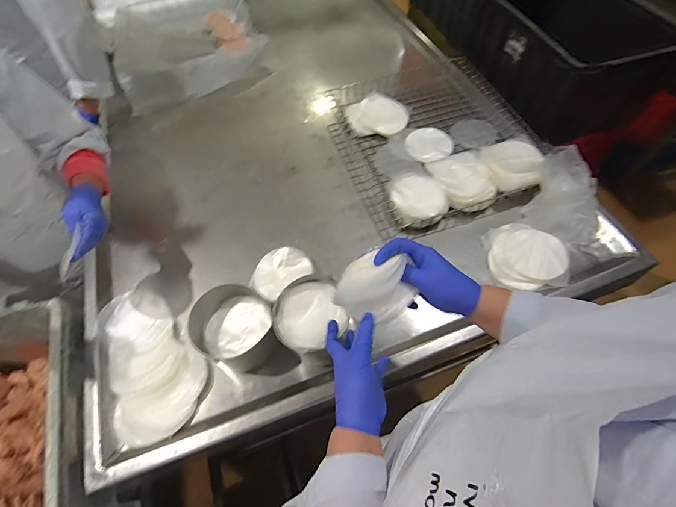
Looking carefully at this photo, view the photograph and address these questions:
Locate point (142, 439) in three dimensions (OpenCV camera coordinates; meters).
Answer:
(-0.339, 0.322, 0.613)

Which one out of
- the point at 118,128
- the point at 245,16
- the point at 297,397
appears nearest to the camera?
the point at 297,397

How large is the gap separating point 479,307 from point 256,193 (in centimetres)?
63.3

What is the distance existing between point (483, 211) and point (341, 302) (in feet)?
1.685

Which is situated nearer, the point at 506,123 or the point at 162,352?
the point at 162,352

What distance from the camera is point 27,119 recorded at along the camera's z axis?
2.354 feet

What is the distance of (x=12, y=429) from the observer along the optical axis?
69.0 cm

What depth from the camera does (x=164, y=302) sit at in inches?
29.62

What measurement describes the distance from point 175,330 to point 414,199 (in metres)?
0.587

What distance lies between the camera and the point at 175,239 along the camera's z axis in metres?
0.832

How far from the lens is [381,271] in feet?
1.540

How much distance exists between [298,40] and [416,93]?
51.2 centimetres

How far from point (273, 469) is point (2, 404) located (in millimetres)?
818

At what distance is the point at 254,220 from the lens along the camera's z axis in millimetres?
863

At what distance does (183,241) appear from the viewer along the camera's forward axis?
828 millimetres

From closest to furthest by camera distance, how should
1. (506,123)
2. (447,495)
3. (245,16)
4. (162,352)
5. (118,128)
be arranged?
1. (447,495)
2. (162,352)
3. (506,123)
4. (118,128)
5. (245,16)

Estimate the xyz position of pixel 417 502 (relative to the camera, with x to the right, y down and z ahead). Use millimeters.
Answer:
(53, 166, 236)

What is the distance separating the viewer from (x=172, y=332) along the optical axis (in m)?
0.716

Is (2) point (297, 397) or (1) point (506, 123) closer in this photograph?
(2) point (297, 397)

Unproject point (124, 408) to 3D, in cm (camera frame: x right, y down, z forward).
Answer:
(-38.0, 27.6, 63.1)

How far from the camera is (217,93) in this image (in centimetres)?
108.4

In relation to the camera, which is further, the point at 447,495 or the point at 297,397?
the point at 297,397

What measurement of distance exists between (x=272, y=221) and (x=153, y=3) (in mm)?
1199
